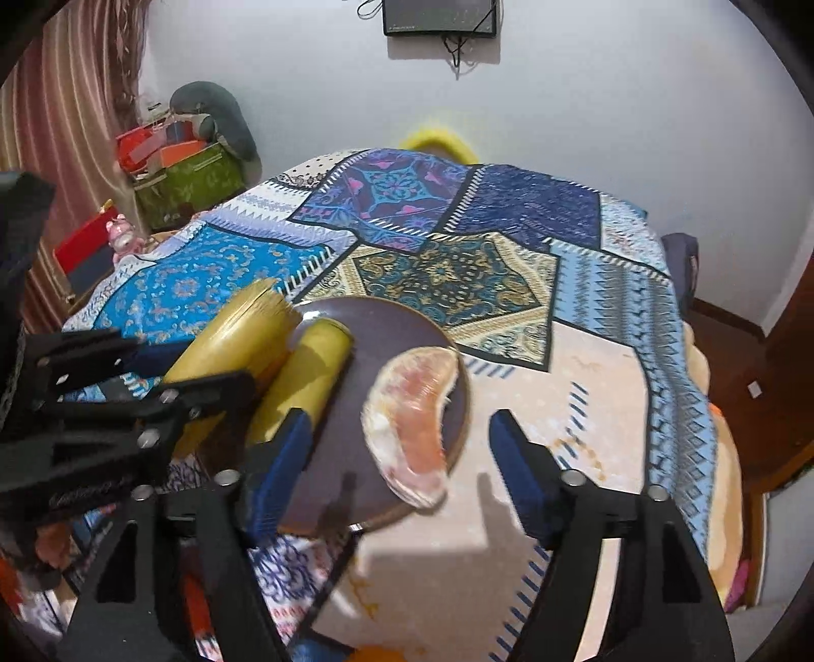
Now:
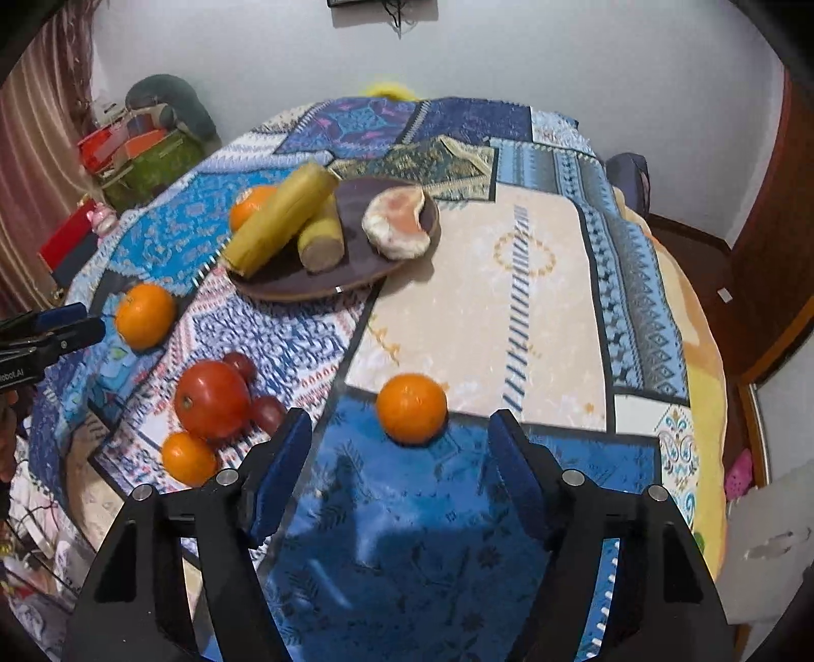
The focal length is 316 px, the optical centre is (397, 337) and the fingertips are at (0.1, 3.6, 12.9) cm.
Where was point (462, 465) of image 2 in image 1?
out of view
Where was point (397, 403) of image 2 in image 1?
out of view
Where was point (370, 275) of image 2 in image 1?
[358, 514]
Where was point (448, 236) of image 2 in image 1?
[480, 432]
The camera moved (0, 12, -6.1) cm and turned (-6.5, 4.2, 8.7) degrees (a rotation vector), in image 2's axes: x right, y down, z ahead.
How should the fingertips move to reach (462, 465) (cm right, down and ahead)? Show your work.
In image 1: out of view, so can't triangulate
Depth ≈ 15.3 cm
Right of the camera ≈ 3.4 cm
Down from the camera ≈ 6.7 cm
Offset = (right, down, depth) - fingertips = (3.4, 6.7, 15.3) - (0.1, 3.6, 12.9) = (3.3, 3.1, 2.4) cm
Between the fingers? no
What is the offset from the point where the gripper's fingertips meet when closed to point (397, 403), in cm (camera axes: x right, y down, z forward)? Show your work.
In image 1: out of view, so can't triangulate
Depth ≈ 15.3 cm
Right of the camera = (x - centre x) × depth / focal length = (397 - 397) × 15.3 / 316 = 0.0 cm
Down from the camera = (y - centre y) × depth / focal length = (403 - 337) × 15.3 / 316 = 3.2 cm
Offset = (right, down, depth) - fingertips = (0.0, 3.2, 15.3) - (0.1, 3.6, 12.9) = (-0.1, -0.4, 2.4) cm
Between the fingers? no
